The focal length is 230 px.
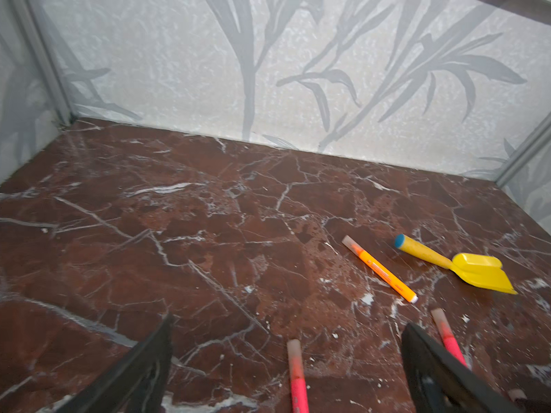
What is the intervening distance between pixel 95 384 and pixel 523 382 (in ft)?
1.54

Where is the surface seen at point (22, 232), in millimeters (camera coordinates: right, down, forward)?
(-327, 31, 318)

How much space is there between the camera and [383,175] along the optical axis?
58.5cm

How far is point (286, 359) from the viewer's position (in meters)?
0.27

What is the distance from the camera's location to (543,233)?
0.54 meters

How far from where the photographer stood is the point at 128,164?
442mm

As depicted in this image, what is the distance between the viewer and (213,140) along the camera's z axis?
0.55 metres

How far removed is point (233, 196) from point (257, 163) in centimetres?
11.7

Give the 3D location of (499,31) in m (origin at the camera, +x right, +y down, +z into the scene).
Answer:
(0.487, -0.356, 0.477)

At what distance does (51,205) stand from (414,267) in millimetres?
576

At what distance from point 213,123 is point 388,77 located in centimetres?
42.8

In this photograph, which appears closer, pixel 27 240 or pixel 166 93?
pixel 27 240

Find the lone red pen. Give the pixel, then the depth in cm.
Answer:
(295, 369), 25.1 cm

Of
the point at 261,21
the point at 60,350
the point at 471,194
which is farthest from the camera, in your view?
the point at 471,194

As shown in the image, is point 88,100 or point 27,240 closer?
point 27,240

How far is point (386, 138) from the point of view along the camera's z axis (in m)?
0.63

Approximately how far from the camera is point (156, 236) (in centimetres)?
34.8

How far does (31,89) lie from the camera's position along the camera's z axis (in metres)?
0.47
